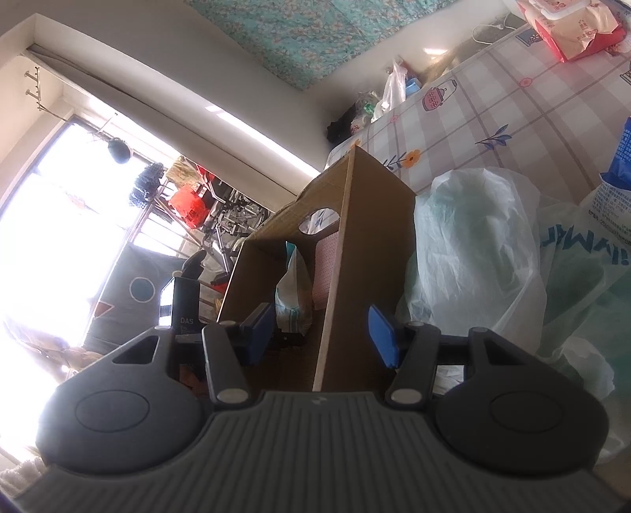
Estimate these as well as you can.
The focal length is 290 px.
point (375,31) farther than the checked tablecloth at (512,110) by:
1.07 meters
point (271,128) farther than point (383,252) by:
1.27 meters
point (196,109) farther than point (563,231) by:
1.26 meters
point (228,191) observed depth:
1.85 meters
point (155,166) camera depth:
2.02 meters
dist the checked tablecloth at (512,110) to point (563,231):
0.23 meters
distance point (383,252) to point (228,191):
1.74 meters
